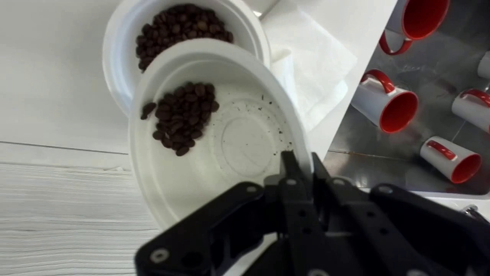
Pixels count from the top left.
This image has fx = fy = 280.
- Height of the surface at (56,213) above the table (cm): 7.6
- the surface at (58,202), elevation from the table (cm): 5.9
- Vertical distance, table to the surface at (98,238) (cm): 10.7
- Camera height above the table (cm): 32.3
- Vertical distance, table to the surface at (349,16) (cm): 0.0
